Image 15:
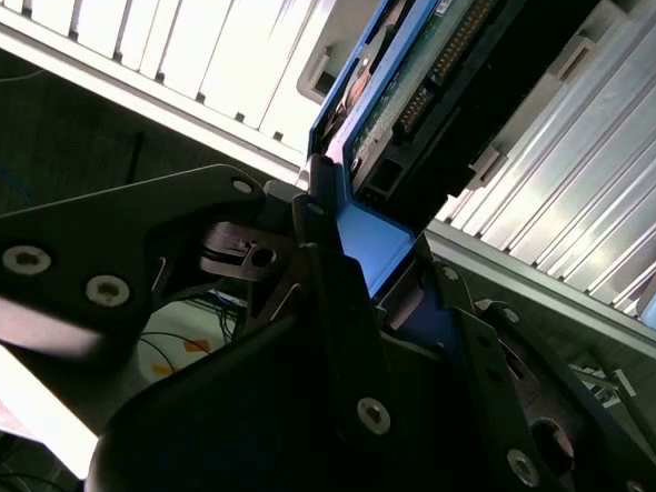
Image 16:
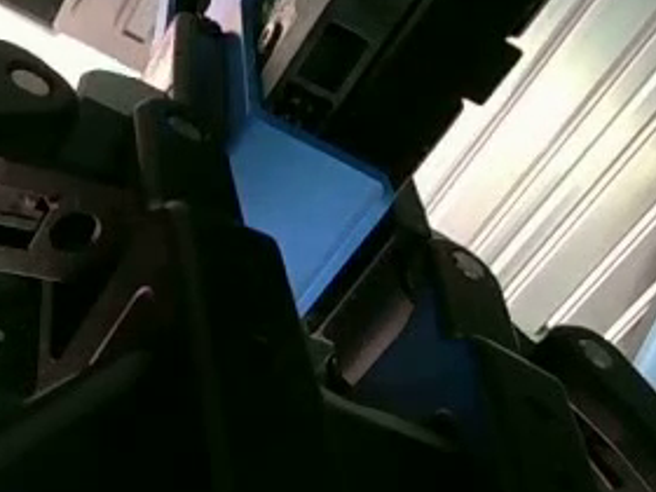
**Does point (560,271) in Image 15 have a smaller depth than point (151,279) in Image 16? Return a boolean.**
False

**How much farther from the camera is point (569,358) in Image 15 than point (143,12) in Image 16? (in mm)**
1213 mm.

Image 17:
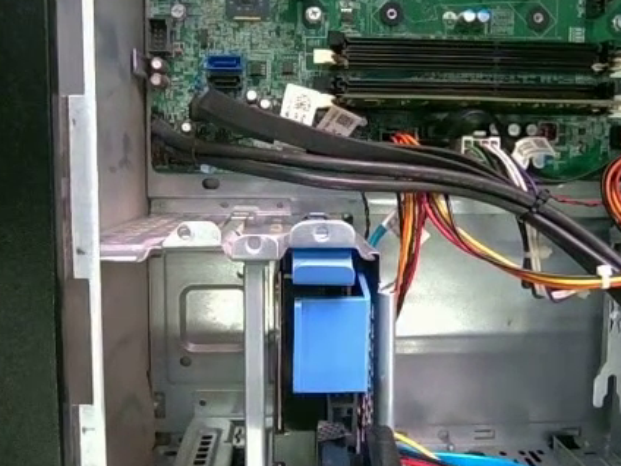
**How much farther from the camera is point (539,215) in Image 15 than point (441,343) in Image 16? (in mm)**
346 mm.

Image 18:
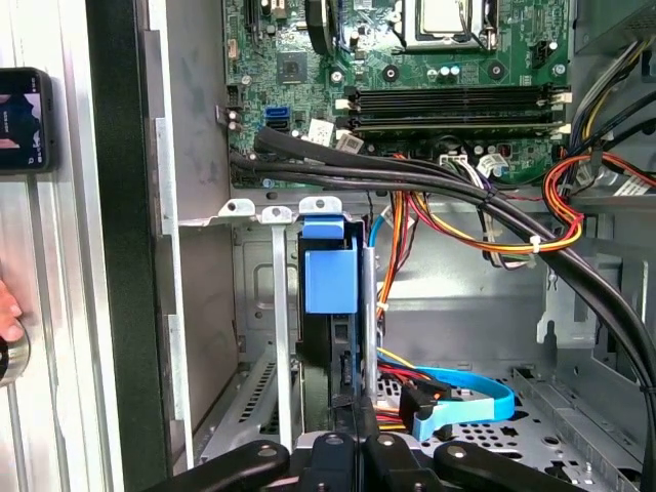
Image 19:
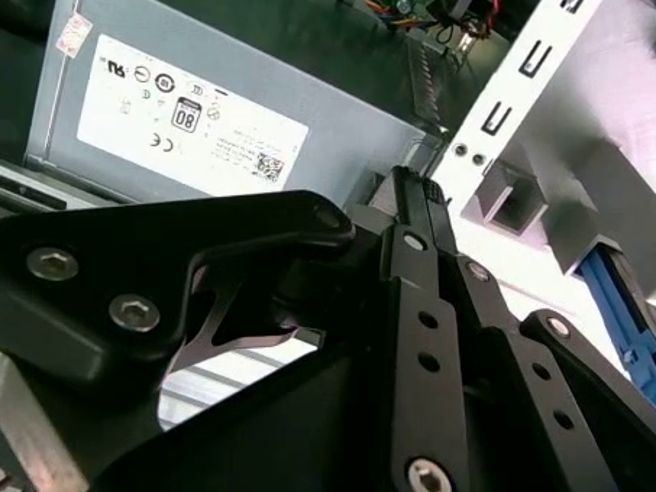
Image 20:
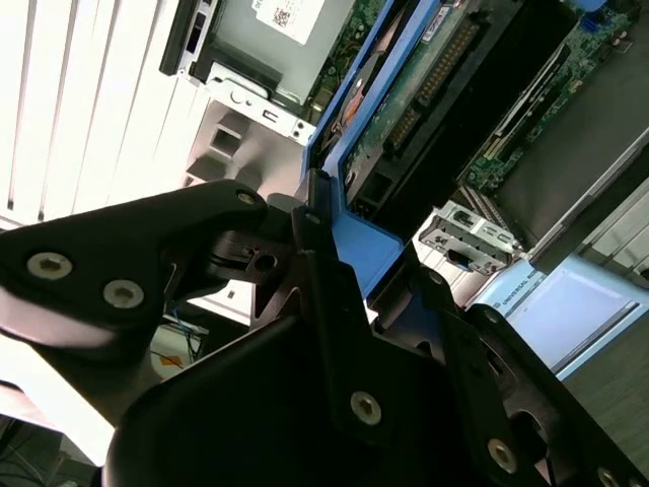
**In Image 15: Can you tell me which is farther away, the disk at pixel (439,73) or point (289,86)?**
Point (289,86).

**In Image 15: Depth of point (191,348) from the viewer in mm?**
1488 mm.

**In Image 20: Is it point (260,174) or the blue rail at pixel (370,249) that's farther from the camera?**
Point (260,174).

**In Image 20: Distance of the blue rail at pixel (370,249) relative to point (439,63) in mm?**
60 mm.

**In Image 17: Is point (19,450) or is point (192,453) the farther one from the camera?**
Point (192,453).

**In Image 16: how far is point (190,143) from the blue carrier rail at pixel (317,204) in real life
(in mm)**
29 mm.

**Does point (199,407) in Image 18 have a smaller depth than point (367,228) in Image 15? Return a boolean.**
False

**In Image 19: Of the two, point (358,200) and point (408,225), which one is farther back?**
Point (358,200).

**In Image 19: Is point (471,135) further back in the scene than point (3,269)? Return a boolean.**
True

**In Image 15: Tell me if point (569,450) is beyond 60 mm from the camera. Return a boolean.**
True

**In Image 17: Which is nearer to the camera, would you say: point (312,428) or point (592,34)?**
Point (312,428).

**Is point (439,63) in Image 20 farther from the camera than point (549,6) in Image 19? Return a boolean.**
False

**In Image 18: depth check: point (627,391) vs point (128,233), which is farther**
Point (627,391).

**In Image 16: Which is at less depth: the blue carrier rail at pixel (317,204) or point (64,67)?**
The blue carrier rail at pixel (317,204).

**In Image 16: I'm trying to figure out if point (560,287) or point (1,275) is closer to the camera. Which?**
Point (1,275).

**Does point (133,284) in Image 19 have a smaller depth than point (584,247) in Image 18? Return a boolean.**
True

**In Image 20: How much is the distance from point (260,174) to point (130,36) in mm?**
200 mm.

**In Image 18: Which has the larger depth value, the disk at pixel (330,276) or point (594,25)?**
Point (594,25).

